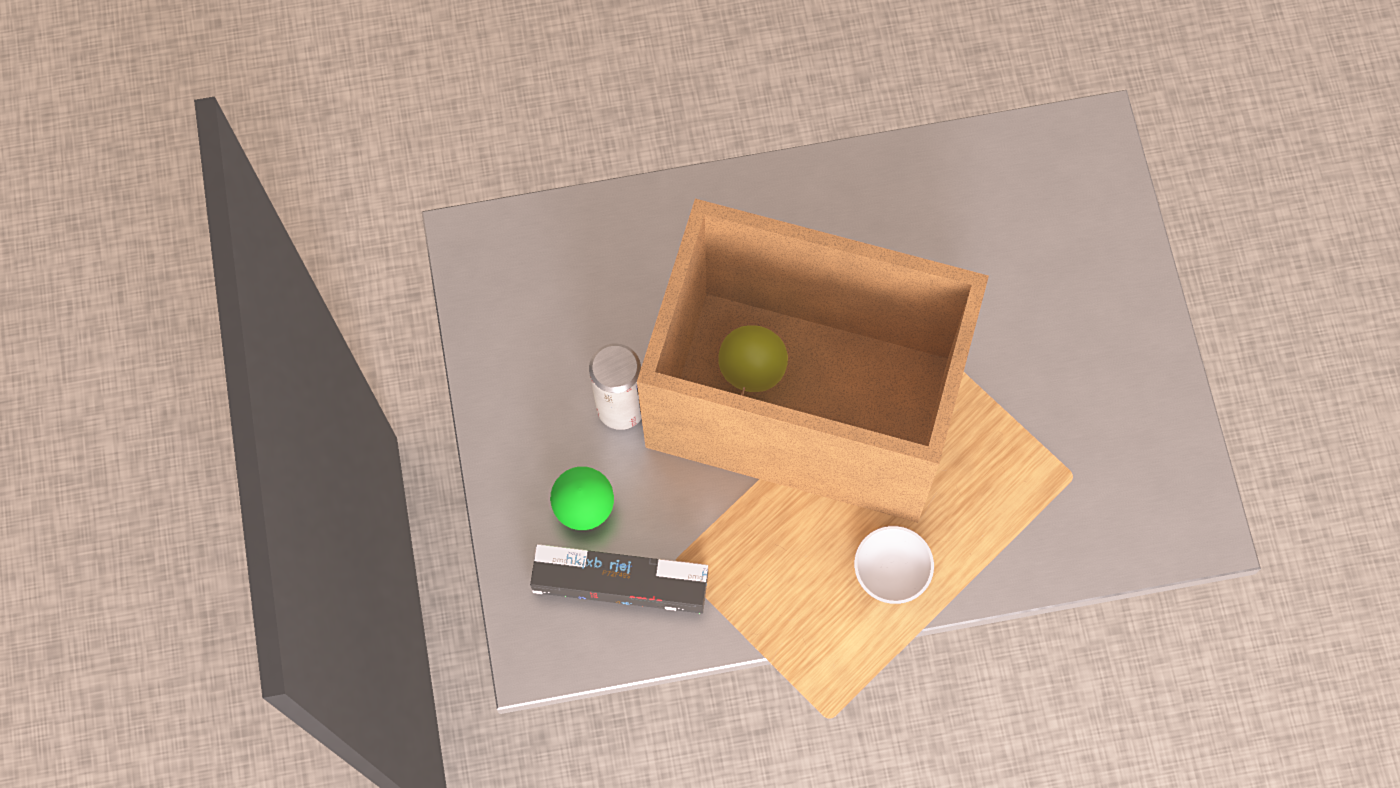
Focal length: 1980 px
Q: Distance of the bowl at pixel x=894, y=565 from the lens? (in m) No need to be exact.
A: 2.1 metres
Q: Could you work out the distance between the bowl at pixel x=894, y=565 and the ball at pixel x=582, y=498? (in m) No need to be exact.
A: 0.3 metres
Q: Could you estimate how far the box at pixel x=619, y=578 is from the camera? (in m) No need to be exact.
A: 2.0 metres
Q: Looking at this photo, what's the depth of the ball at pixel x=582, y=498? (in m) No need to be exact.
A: 2.0 metres
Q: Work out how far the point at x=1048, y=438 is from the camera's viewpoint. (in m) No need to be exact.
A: 2.1 metres
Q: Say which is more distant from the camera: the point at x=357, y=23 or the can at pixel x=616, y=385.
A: the point at x=357, y=23
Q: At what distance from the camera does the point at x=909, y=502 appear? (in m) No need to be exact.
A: 2.0 metres
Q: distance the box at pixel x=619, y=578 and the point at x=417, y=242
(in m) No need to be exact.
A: 1.2 metres
